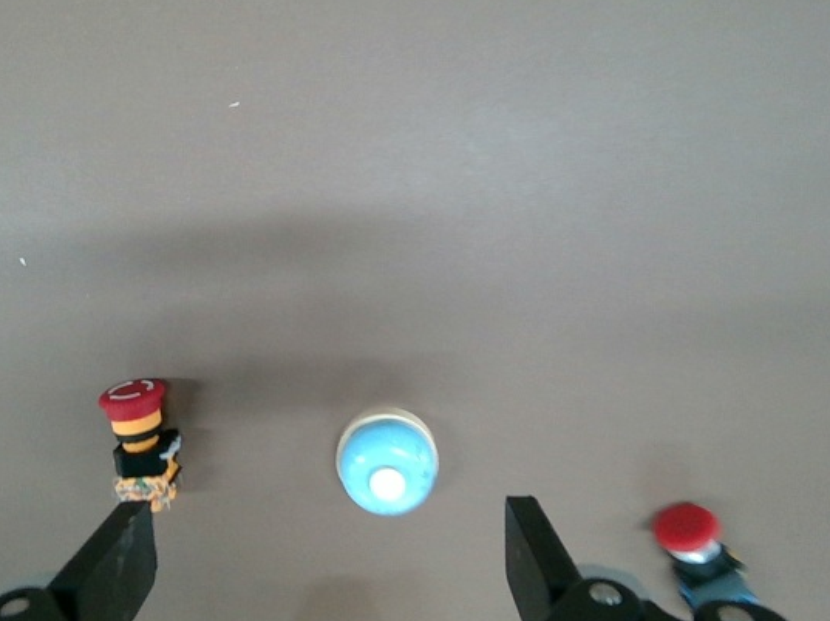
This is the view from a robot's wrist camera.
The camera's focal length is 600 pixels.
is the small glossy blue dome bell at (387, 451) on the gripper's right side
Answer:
yes
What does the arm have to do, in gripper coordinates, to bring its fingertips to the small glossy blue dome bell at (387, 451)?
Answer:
0.9 inches right, 2.3 inches down, 7.4 inches forward
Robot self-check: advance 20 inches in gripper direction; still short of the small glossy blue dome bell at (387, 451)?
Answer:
no
